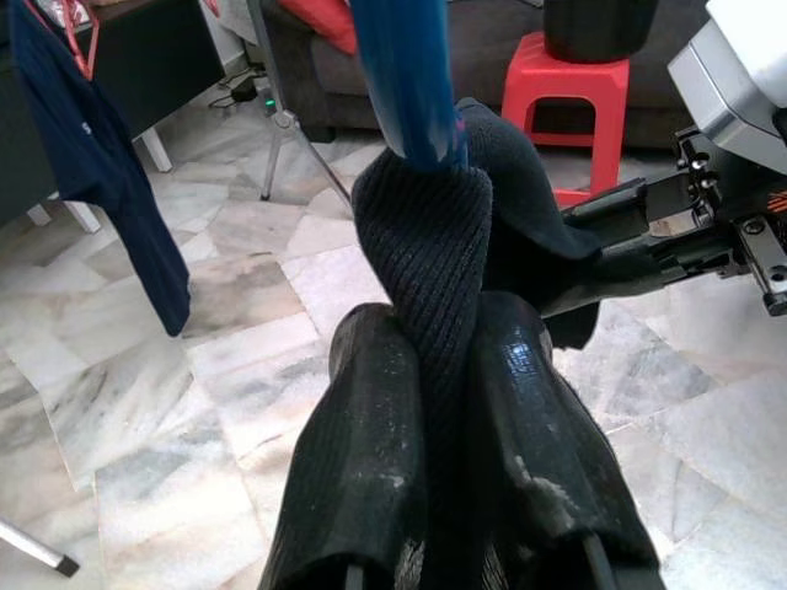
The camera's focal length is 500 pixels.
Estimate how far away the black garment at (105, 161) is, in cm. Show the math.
Real size: about 15.6 cm
Edges: (57, 183), (133, 150)
Size in the image = sqrt((133 - 57)^2 + (183 - 150)^2) = 83 px
Depth = focal length * real size / size in the image = 500 * 15.6 / 83 = 94.0 cm
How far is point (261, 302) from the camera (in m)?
1.303
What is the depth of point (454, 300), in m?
0.075
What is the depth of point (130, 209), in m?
1.006
